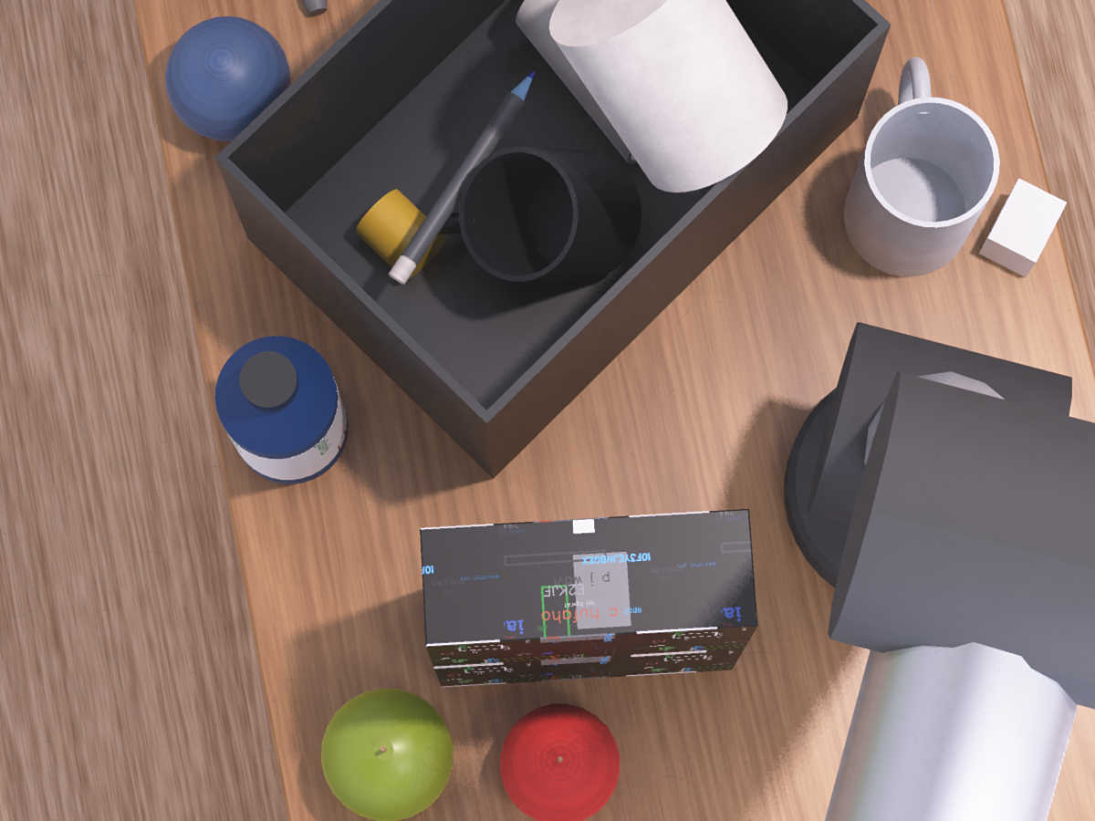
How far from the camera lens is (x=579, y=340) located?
151.6cm

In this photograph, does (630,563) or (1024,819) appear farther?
(630,563)

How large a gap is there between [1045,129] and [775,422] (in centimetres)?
76.6

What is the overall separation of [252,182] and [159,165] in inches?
33.09

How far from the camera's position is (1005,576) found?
1.03m

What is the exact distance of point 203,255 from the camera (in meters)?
1.68

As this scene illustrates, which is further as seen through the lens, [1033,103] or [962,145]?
[1033,103]

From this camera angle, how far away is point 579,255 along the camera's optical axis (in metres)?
1.59

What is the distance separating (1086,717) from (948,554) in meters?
0.63

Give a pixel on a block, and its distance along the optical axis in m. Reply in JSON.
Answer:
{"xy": [1022, 228], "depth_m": 1.642}

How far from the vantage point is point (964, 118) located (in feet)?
5.19

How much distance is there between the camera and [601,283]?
167.0 cm

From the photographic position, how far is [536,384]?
1513mm

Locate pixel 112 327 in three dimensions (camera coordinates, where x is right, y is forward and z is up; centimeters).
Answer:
(-34.5, 230.6, 6.6)

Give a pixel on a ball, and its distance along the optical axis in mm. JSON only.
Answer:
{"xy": [224, 76], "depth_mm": 1624}

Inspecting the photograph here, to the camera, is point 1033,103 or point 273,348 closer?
point 273,348

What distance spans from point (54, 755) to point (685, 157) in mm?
956

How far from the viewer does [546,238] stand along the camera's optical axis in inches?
65.35

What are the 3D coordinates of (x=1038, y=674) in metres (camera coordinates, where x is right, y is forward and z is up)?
(0.177, 1.045, -0.095)
